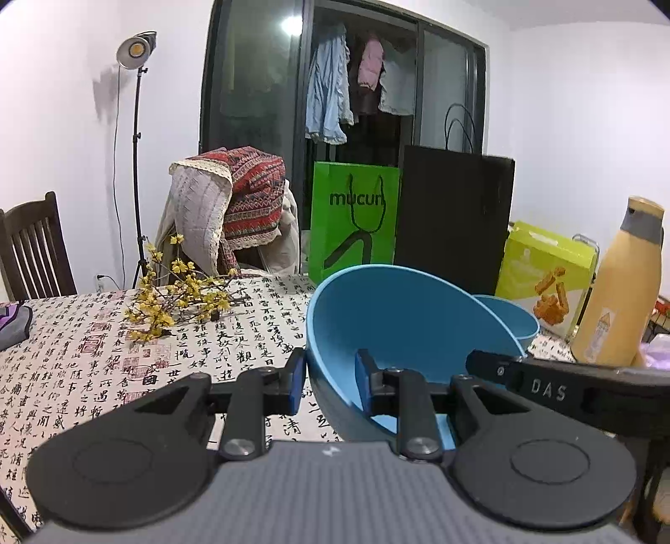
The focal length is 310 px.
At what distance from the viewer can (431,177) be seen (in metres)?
0.66

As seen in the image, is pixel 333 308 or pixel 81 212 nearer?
pixel 333 308

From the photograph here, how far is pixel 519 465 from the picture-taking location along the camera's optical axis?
0.152ft

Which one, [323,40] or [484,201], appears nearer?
[484,201]

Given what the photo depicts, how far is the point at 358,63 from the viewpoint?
7.979 ft

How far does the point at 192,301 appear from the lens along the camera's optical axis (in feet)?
1.85

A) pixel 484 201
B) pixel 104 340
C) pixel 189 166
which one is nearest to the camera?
pixel 104 340

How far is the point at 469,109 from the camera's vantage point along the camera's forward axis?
2.42 meters

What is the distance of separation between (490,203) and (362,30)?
8.882 feet

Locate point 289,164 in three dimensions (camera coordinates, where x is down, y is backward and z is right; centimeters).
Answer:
(-81.1, -211.5, -30.1)

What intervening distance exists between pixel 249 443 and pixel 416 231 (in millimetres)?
694

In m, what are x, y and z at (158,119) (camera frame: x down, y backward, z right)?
(-0.935, -1.454, -1.015)

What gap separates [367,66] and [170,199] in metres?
2.27

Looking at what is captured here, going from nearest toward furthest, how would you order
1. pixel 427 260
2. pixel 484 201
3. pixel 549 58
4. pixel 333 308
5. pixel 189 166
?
pixel 333 308, pixel 484 201, pixel 427 260, pixel 189 166, pixel 549 58

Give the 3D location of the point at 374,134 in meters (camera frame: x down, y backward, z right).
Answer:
(-1.536, -3.070, 0.454)

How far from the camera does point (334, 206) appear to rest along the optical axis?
2.108 ft

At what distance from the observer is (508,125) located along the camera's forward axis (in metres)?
2.48

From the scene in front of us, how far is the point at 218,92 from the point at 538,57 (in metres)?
2.89

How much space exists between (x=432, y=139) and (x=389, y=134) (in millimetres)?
821

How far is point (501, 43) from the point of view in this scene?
2.14m

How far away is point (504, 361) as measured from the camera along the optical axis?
15.3 cm

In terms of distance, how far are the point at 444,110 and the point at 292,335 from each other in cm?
265.0

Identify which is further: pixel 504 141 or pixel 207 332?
pixel 504 141
